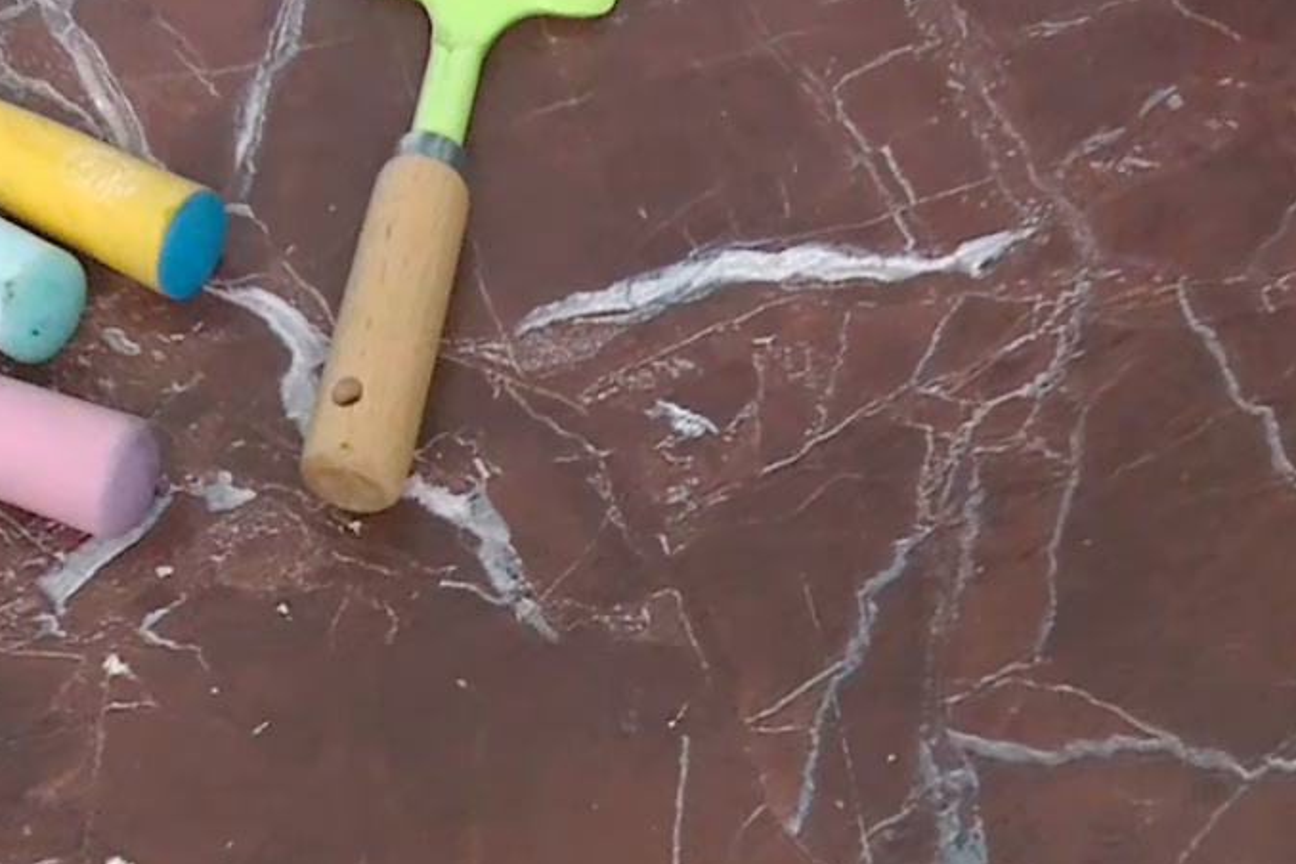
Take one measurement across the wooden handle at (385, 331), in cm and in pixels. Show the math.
Physical span ≈ 8.4 cm
Endpoints: (346, 509), (425, 154)
Span in pixels = √((425 − 346)² + (509 − 154)²) = 364 px
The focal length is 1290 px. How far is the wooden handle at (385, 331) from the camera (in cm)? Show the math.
Distance = focal length × physical span ÷ span in pixels = 1290 × 8.4 ÷ 364 = 29.8 cm
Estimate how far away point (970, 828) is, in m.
0.268
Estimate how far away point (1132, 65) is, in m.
0.345
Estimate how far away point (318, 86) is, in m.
0.340
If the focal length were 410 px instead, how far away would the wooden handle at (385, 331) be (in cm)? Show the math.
Distance = focal length × physical span ÷ span in pixels = 410 × 8.4 ÷ 364 = 9.5 cm
